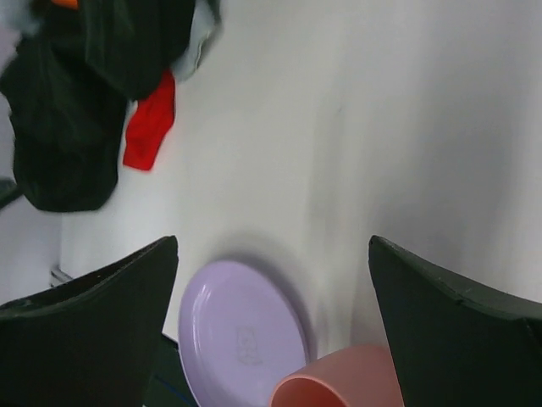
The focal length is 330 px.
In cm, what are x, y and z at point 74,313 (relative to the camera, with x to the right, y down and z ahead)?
(-4.5, 2.6, 7.3)

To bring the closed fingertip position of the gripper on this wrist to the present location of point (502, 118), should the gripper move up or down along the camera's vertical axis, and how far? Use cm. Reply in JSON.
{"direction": "up", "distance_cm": 7.3}

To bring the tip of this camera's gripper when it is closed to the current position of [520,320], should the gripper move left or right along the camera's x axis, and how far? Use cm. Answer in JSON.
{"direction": "right", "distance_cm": 4.4}

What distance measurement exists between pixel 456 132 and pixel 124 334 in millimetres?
256

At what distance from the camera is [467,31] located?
249 mm

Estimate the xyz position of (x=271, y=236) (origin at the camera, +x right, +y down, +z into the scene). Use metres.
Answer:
(-0.005, 0.040, 0.364)

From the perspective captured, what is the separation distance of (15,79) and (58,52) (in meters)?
0.107

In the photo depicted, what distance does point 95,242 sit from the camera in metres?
0.638

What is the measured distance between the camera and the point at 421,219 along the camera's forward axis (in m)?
0.267

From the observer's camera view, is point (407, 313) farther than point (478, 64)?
No

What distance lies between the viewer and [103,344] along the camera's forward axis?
0.085 m

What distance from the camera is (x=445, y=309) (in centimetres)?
8.2

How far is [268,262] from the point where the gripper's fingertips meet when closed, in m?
0.221

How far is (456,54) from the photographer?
0.254 metres

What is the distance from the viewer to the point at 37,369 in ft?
0.205

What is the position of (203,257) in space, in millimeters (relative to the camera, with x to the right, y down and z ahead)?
(-95, 77, 435)

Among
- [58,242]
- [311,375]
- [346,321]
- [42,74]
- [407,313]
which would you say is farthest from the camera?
[58,242]

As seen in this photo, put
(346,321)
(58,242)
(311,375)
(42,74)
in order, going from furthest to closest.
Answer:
(58,242) → (42,74) → (346,321) → (311,375)

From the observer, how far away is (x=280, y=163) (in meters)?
0.358

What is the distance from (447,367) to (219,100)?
0.396m

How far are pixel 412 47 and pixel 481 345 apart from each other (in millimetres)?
268

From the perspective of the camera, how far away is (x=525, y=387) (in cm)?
6.0

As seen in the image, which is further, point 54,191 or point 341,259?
point 54,191

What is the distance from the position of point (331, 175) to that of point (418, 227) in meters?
0.093

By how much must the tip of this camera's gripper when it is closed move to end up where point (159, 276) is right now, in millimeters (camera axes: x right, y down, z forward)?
(-43, 13, -24)

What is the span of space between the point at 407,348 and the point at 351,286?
0.661ft

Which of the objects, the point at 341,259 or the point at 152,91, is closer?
the point at 341,259
